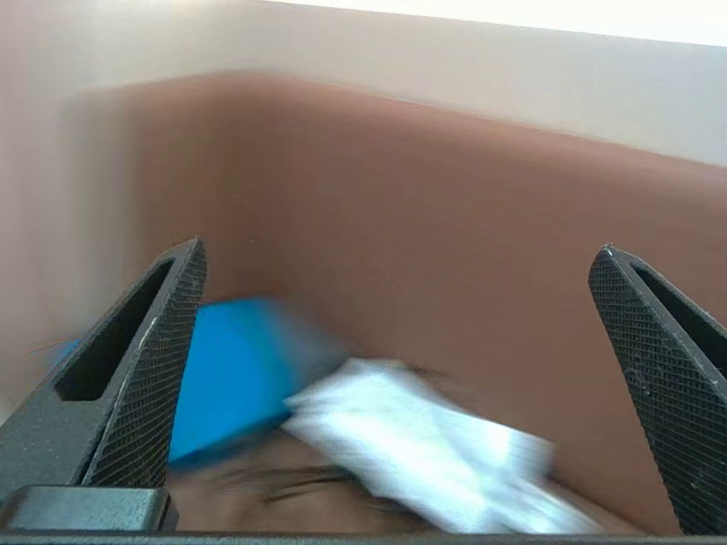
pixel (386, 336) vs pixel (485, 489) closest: pixel (485, 489)
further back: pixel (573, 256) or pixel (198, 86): pixel (198, 86)
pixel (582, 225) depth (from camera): 55.3 cm
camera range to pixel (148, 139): 72.4 cm
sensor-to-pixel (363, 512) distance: 70.0 cm
